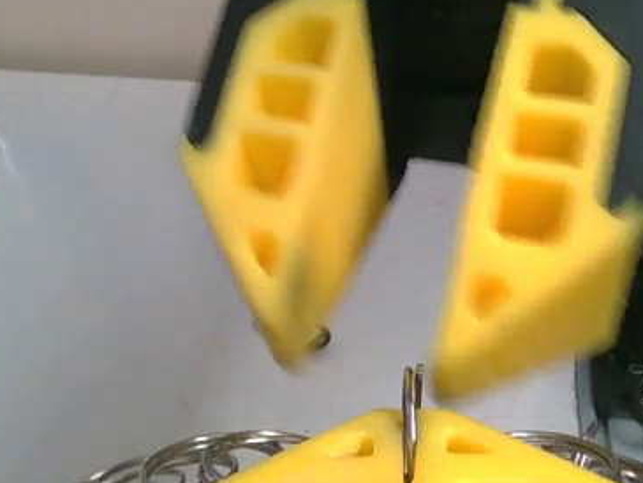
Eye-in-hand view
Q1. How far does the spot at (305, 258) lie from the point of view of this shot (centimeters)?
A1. ~11.3 cm

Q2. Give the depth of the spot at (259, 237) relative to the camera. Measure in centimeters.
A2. ~10.9 cm

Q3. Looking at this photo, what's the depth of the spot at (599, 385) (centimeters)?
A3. ~45.7 cm

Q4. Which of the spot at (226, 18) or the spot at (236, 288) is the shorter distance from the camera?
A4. the spot at (226, 18)

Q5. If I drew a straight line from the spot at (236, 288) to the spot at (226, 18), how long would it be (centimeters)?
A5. ~44.7 cm

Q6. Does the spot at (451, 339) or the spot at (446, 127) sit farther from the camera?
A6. the spot at (446, 127)

